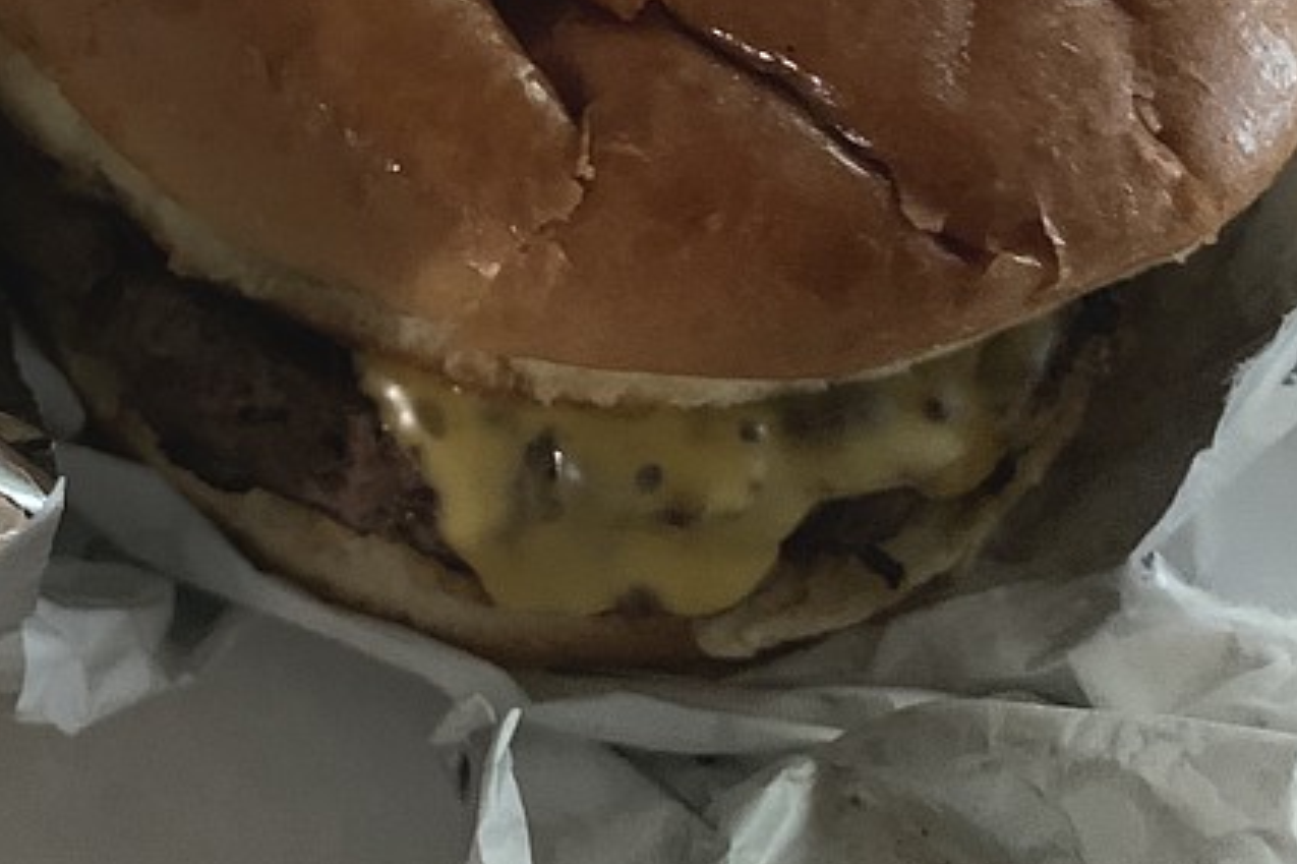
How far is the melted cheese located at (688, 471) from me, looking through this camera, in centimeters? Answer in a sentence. The melted cheese located at (688, 471) sits 27.7 centimeters from the camera.
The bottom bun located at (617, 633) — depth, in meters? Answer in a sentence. From the lens, the bottom bun located at (617, 633) is about 0.294 meters away.
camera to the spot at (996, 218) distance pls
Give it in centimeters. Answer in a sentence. From the viewpoint of this photo, the spot at (996, 218) is 25.9 centimeters away.
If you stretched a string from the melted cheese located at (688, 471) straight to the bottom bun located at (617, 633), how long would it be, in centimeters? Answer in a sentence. Taking depth into account, the melted cheese located at (688, 471) and the bottom bun located at (617, 633) are 2.4 centimeters apart.
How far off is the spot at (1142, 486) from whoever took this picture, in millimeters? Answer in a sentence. The camera is separated from the spot at (1142, 486) by 306 millimeters.
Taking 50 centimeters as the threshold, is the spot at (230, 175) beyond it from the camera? Nope.
